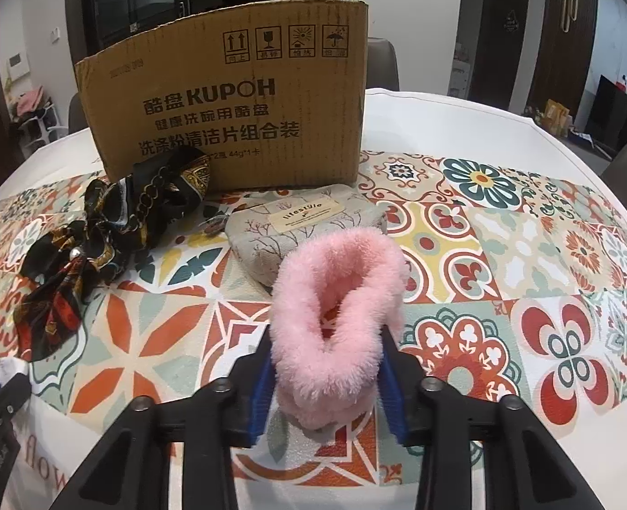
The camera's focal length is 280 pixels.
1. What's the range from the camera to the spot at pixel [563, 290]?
About 15.1 cm
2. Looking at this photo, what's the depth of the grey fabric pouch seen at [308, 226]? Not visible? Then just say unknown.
About 16.0 cm
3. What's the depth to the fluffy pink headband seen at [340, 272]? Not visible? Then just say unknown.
About 12.7 cm
